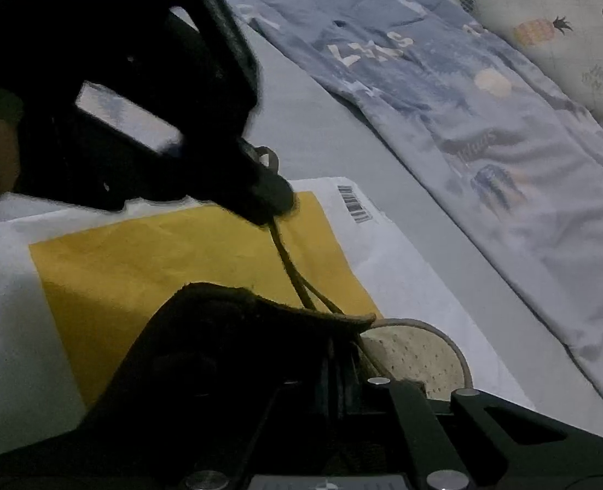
Let me know the depth of pixel (x=175, y=275). I need it in millimeters.
201
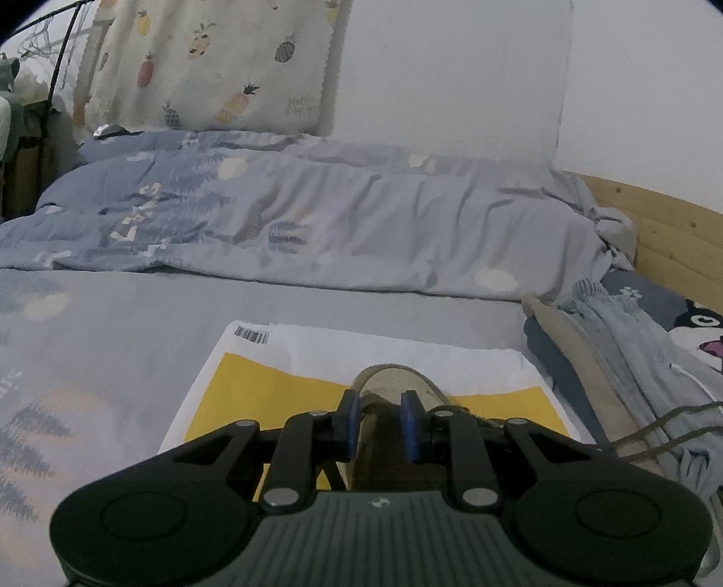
Let me know the depth of pixel (x=272, y=238). I need it in millimeters.
644
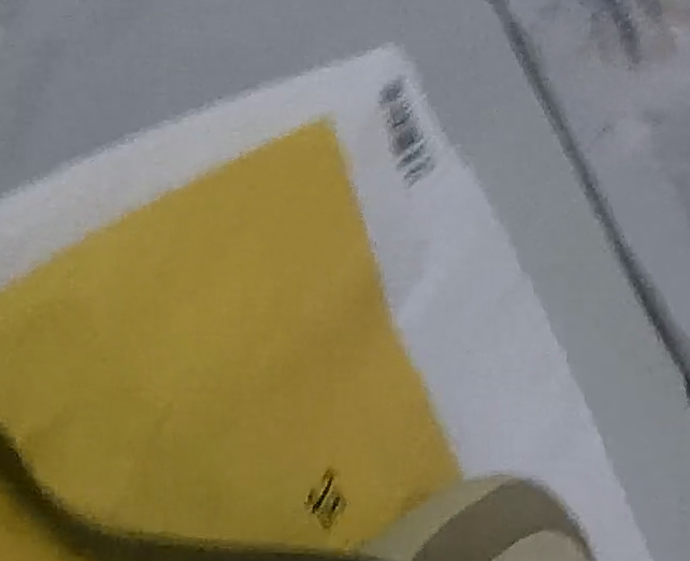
Let me know the depth of pixel (x=216, y=10). I need it in millimeters.
235
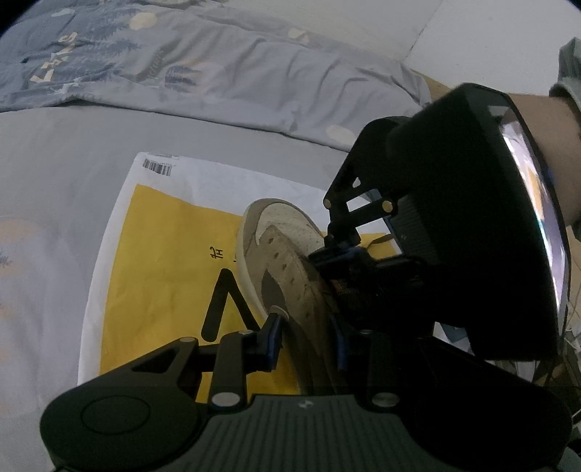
Let me know the depth of pixel (x=187, y=308). I need it in millimeters.
187
